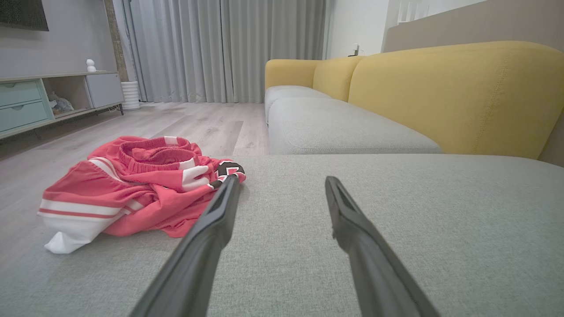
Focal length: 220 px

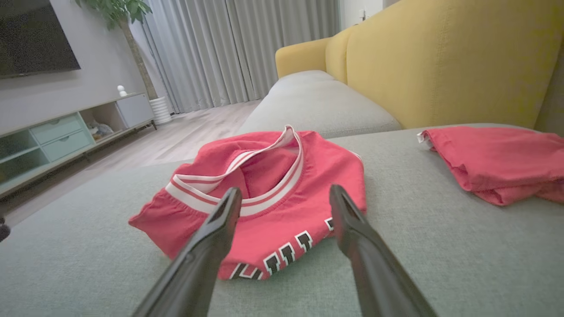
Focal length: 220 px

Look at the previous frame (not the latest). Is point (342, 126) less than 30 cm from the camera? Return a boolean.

false

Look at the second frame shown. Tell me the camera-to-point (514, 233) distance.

19 cm.

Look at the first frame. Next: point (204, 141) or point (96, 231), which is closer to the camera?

Looks like point (96, 231).

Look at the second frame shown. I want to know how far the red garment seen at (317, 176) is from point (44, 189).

Just about 243 cm.

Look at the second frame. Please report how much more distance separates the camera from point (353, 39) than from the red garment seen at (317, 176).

I'd say 99 cm.

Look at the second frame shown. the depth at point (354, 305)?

It's roughly 17 cm from the lens.

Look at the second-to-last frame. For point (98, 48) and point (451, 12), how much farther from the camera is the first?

Point (98, 48) sits 142 cm further back.

